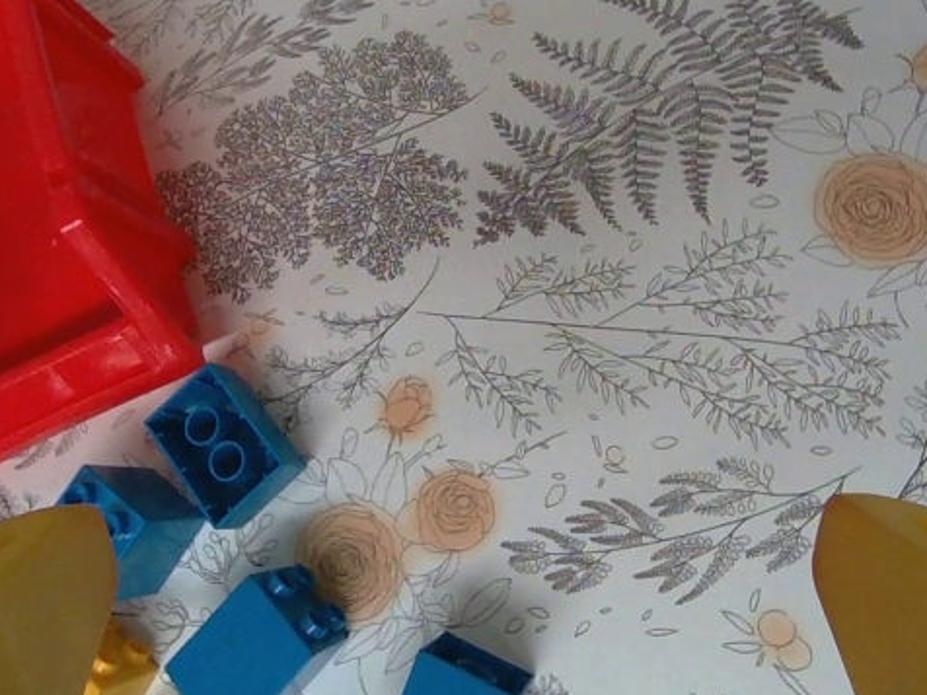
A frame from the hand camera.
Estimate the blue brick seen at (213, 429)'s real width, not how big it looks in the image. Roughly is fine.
roughly 4 cm
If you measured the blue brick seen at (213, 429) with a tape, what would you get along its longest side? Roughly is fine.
5 cm end to end.
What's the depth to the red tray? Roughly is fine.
Somewhere near 32 cm.
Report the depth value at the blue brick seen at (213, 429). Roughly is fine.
27 cm.
